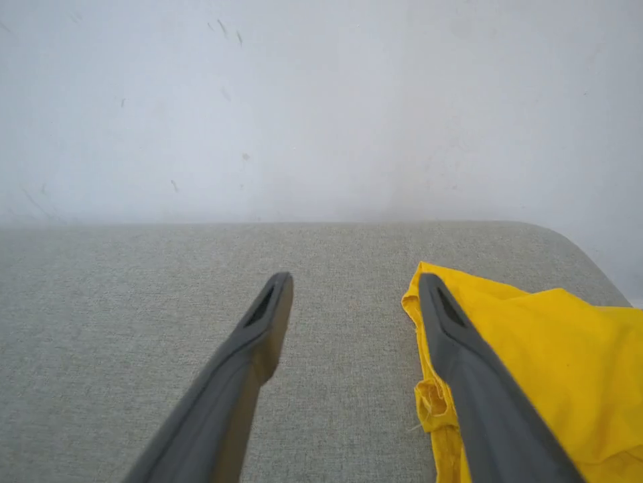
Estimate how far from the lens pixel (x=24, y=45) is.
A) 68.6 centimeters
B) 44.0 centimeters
B

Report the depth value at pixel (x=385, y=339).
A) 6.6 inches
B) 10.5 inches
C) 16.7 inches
B

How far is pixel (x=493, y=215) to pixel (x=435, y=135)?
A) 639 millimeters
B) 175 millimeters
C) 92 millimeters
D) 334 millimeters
B

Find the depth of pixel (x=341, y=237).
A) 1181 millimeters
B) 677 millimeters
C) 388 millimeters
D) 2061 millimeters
C

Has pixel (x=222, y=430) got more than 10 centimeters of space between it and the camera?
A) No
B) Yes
A

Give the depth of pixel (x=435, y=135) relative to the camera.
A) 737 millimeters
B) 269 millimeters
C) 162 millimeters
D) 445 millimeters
D

